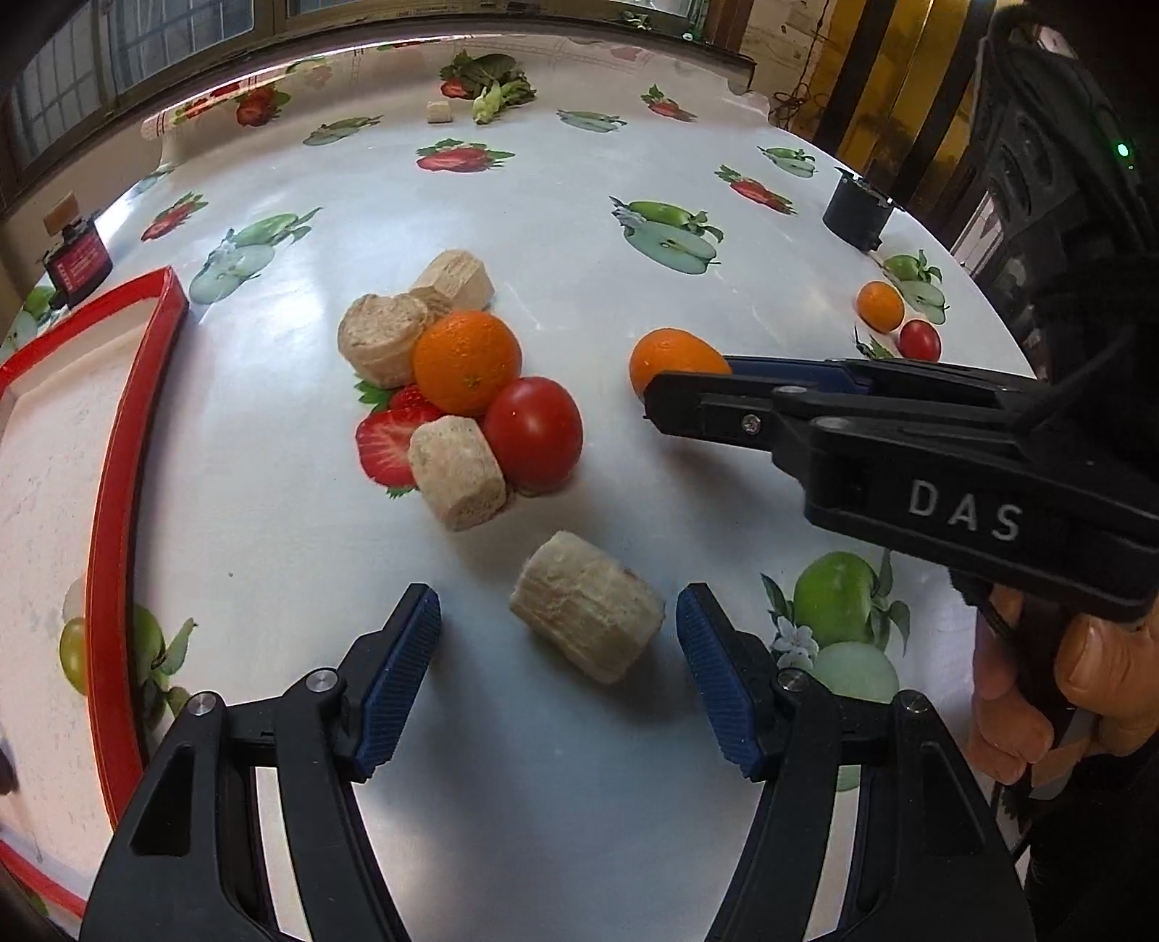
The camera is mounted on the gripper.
the pale cylindrical banana chunk at <573, 596> width:
3.6 centimeters.
farther item, the pale cylindrical banana chunk at <573, 596> vs the black canister at <859, 211>:
The black canister.
